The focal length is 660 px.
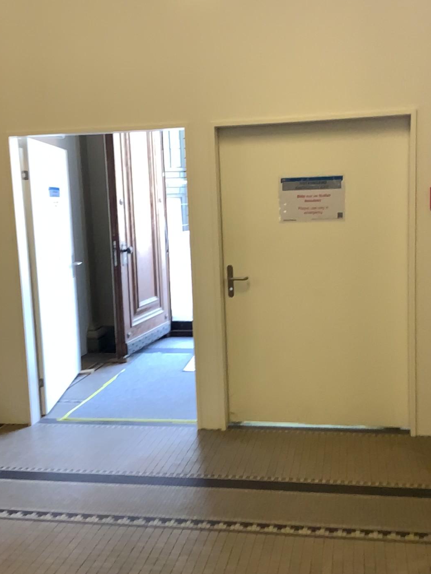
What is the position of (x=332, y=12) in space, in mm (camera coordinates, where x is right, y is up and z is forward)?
(699, 1646, 3885)

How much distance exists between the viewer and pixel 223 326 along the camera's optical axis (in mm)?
4398

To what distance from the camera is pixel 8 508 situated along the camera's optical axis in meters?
3.38

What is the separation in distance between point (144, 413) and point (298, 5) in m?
2.94

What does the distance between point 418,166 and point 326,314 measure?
1.10m

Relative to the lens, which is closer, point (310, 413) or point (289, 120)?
point (289, 120)

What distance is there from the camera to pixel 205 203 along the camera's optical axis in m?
4.21

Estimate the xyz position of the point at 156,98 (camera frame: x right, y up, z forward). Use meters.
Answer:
(-0.38, 1.20, 4.18)

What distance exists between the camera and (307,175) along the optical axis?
13.6ft

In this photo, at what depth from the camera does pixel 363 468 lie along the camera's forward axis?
3.66 metres

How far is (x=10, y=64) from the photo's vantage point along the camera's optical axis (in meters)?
4.37

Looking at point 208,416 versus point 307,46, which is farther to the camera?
point 208,416

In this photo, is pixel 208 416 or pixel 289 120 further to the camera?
pixel 208 416

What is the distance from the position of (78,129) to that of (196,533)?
2649 millimetres

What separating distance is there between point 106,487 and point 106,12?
114 inches

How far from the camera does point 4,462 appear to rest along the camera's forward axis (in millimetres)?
3960

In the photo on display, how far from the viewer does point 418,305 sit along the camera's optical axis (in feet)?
13.2

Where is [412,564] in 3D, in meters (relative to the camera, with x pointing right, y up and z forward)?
(0.82, -1.15, 2.70)

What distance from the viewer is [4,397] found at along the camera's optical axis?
4.69 meters

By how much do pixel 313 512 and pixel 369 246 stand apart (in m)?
1.73

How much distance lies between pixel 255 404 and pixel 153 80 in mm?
2229
